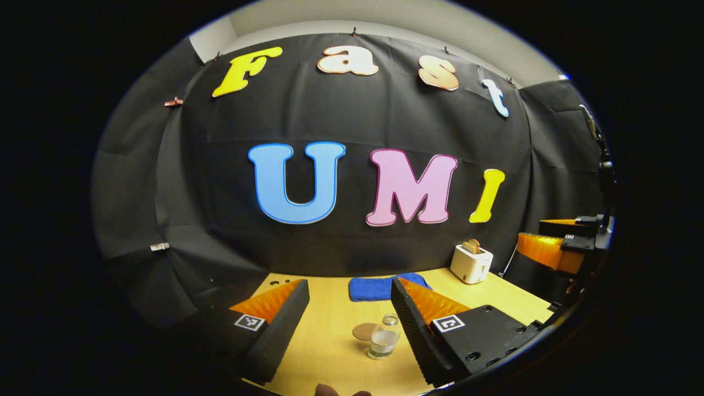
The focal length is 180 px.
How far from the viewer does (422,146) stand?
589mm

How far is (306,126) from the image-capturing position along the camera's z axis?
1.722ft

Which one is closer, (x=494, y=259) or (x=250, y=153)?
(x=250, y=153)

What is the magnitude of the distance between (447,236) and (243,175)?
2.908ft

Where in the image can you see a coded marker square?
[249,322]

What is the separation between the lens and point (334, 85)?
50.5 cm

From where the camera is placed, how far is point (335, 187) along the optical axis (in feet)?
1.908

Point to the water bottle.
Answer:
[383,343]

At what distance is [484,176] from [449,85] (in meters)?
0.501

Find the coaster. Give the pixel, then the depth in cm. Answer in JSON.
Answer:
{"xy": [364, 331], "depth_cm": 42.2}

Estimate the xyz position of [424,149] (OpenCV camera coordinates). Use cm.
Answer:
(25.3, -21.6, 59.3)

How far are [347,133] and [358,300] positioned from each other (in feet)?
2.295

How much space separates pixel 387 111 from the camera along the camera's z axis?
54.8 centimetres

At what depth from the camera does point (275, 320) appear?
0.074 metres

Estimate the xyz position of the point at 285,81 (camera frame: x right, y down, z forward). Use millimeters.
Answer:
(-258, -503, 474)

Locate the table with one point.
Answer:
(330, 352)

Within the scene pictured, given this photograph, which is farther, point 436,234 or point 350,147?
point 436,234

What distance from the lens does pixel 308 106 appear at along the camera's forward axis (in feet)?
1.677

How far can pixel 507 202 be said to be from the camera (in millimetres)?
697

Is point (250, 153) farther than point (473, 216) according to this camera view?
No

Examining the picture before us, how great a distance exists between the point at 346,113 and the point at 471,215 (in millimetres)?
721
